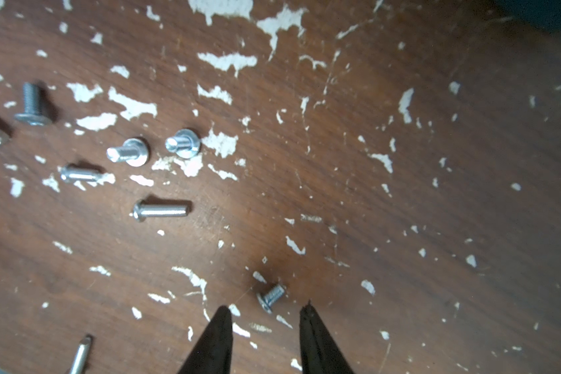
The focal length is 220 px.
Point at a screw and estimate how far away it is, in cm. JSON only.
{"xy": [132, 154], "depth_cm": 9.6}
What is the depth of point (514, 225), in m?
0.100
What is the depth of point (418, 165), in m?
0.097
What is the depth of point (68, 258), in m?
0.115
